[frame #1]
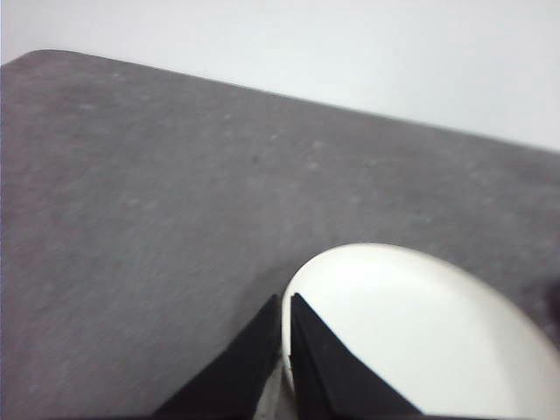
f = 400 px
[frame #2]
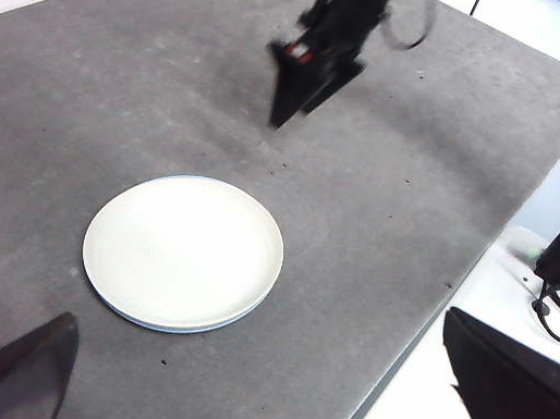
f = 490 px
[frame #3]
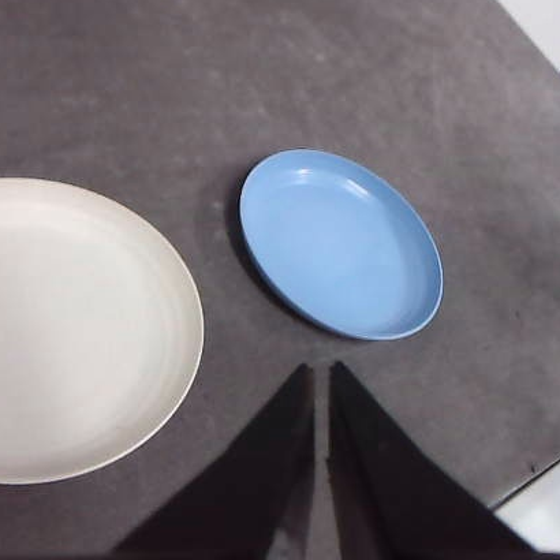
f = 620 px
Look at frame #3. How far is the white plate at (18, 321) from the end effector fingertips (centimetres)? About 32.3 cm.
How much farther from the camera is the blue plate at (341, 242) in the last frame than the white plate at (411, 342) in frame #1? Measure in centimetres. 26.1 cm.
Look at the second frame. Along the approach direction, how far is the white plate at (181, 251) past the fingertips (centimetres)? About 37.7 cm.
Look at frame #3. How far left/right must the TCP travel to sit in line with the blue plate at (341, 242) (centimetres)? 1.5 cm to the right.
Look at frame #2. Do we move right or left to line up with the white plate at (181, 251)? Left.
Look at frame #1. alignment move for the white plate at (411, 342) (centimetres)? 9.2 cm to the right, 12.5 cm down.
